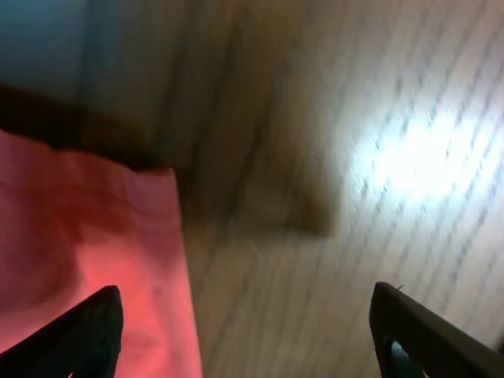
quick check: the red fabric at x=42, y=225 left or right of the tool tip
Left

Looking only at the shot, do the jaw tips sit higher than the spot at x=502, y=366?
Yes

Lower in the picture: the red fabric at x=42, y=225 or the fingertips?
The fingertips

